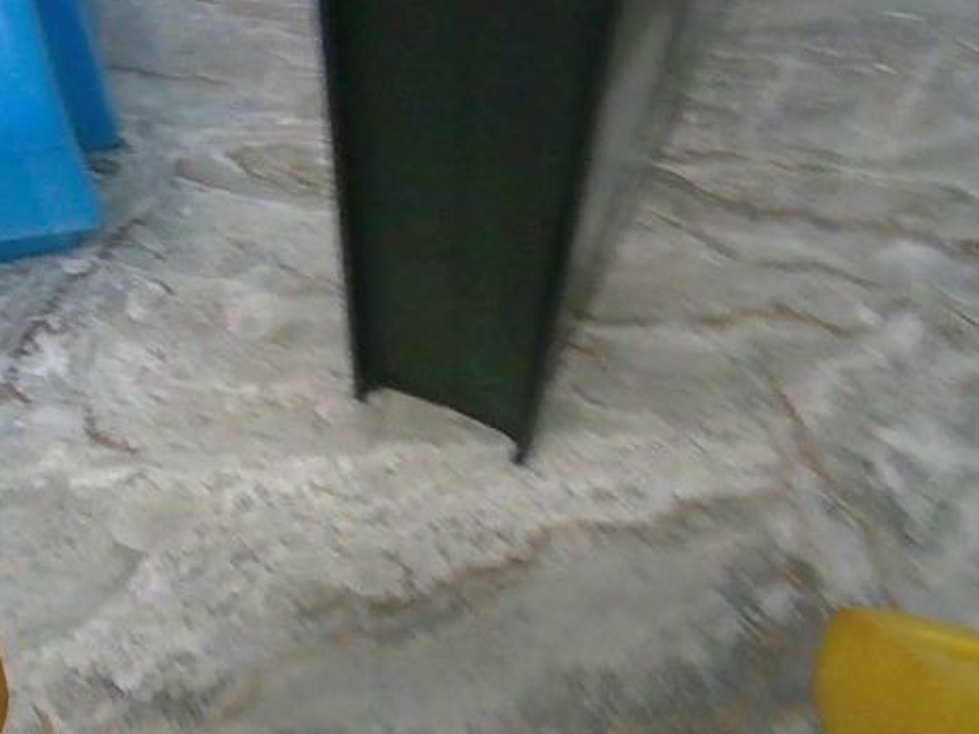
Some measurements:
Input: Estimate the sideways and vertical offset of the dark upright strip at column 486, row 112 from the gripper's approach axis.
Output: Right: 0.5 inches, up: 2.0 inches.
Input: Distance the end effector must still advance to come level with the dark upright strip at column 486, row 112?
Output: 2.2 inches.
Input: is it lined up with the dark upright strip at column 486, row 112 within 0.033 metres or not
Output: No.
